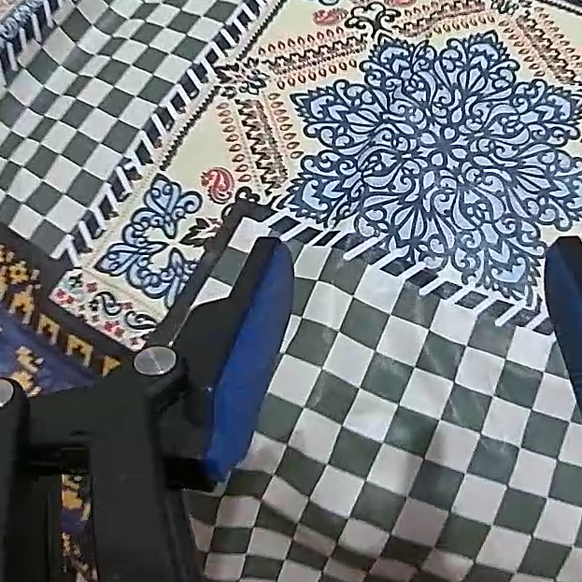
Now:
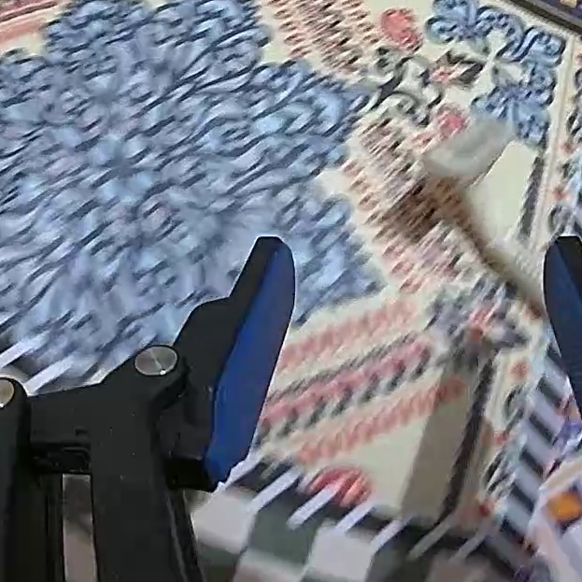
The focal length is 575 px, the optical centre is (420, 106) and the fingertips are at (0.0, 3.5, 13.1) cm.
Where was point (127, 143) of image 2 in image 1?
[444, 132]
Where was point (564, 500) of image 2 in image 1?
out of view
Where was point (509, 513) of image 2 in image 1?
out of view
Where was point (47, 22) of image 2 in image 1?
[360, 61]
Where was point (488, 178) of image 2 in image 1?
out of view
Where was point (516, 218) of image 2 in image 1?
out of view
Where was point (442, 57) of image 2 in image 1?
out of view
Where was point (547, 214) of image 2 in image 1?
out of view
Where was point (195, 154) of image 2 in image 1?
[489, 136]
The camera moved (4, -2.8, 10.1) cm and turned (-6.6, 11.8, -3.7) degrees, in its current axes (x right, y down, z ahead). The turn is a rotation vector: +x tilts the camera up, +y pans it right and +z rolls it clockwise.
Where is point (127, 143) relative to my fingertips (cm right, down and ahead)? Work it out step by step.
Same point in image 1: (444, 132)
Lens distortion: too large to triangulate
Depth by eye ≈ 14.2 cm
Right of the camera ≈ -8.0 cm
Down from the camera ≈ 1.0 cm
Offset = (right, down, depth) − fingertips = (-8.0, 1.0, 14.2) − (0.0, 3.5, 13.1) = (-8.0, -2.5, 1.1) cm
Between the fingers? no
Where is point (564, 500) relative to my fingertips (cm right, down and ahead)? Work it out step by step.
Same point in image 1: out of view, so can't triangulate
Depth by eye ≈ 12.3 cm
Right of the camera ≈ 3.8 cm
Down from the camera ≈ 10.5 cm
Offset = (right, down, depth) − fingertips = (3.8, 10.5, 12.3) − (0.0, 3.5, 13.1) = (3.8, 7.0, -0.8) cm
Between the fingers? no
